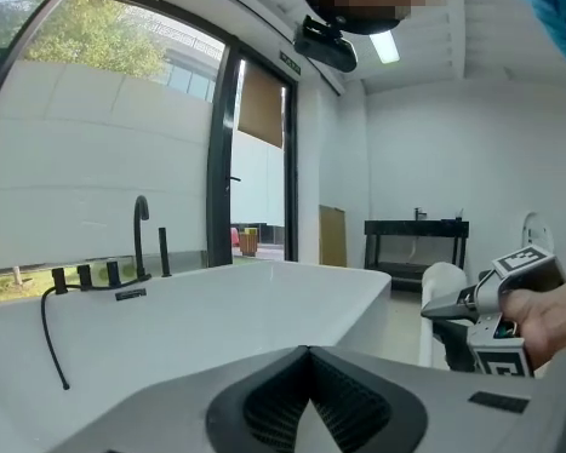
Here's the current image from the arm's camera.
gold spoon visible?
No
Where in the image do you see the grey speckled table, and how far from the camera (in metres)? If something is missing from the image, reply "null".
null
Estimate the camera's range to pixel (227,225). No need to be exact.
1.5 metres
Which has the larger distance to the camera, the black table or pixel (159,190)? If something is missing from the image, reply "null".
The black table
